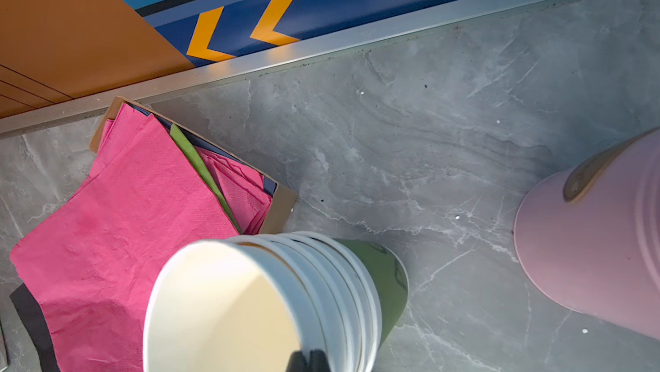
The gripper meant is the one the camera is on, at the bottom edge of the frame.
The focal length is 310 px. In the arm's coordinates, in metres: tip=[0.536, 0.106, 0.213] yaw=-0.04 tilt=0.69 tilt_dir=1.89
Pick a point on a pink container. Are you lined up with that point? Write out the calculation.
Pink container: at (606, 251)
Spot straight below the gripper: (365, 288)
Error right in the picture: about 0.125 m
Error up in the picture: about 0.032 m
Picture right, in the arm's axes = (cos(yaw), sin(yaw)) = (cos(-0.04), sin(-0.04)) = (0.999, -0.040)
Picture up, in the arm's axes = (-sin(yaw), cos(yaw)) = (0.040, 0.999)
Move = error right * picture right + error up * picture up = 0.125 * (0.999, -0.040) + 0.032 * (0.040, 0.999) = (0.126, 0.027) m
Target = tip + move = (0.536, 0.106) + (0.126, 0.027) = (0.662, 0.133) m
Length of the move = sqrt(0.126^2 + 0.027^2) = 0.129 m
Lined up (within 0.02 m)? 0.129 >= 0.02, so no
